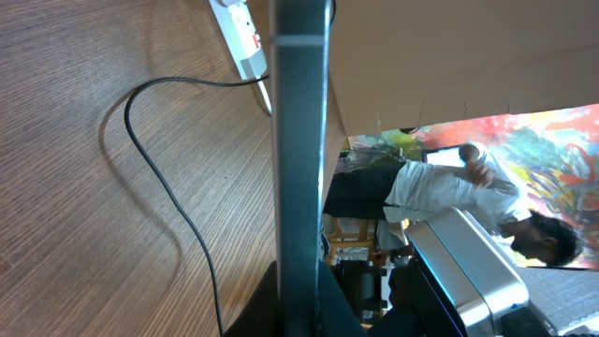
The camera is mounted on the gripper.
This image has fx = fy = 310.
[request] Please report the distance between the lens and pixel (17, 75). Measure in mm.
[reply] 206 mm
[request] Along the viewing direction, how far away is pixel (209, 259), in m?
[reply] 0.360 m
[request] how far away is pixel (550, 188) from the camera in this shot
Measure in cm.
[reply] 246.3 cm
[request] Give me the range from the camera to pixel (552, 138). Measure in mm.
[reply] 2279 mm
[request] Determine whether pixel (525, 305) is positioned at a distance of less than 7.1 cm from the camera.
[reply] No
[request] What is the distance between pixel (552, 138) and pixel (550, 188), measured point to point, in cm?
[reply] 45.8 cm
